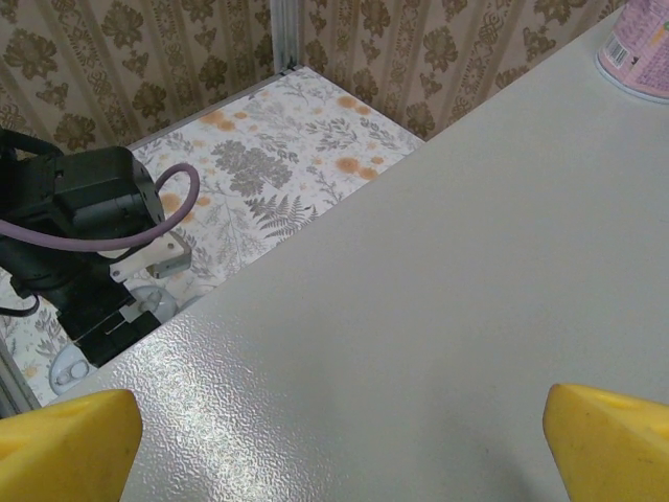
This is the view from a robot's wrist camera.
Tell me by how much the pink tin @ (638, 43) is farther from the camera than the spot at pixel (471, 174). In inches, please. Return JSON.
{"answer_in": 1.5}
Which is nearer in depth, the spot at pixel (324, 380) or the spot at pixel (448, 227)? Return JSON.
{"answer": "spot at pixel (324, 380)"}
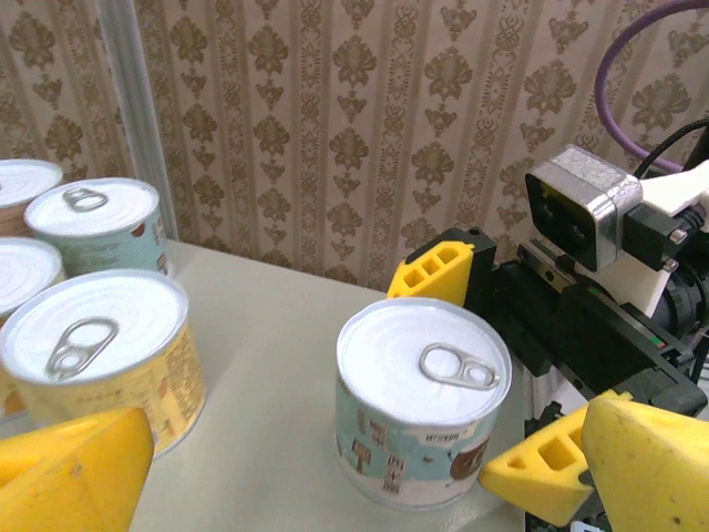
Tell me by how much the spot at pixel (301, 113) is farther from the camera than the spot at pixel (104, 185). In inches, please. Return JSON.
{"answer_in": 16.2}
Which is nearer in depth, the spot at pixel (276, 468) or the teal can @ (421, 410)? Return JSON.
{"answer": "teal can @ (421, 410)"}
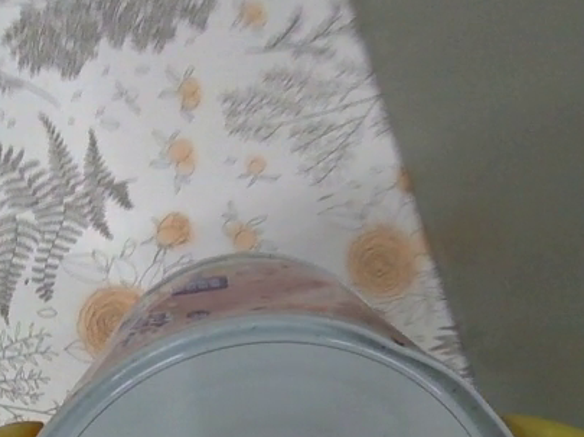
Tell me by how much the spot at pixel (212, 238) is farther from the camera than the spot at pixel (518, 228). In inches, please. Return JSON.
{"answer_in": 2.7}
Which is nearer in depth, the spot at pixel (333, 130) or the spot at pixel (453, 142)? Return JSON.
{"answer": "spot at pixel (453, 142)"}
